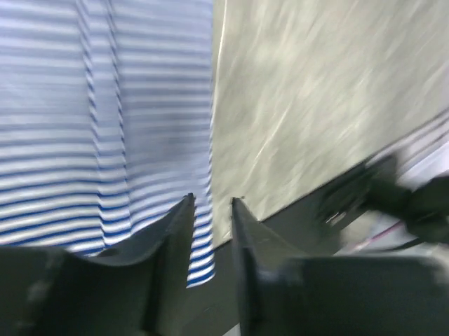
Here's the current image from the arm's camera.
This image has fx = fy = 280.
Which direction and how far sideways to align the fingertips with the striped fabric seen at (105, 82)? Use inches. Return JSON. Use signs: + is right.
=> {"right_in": -3.0}
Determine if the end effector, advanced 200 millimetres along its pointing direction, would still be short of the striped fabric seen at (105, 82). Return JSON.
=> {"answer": false}
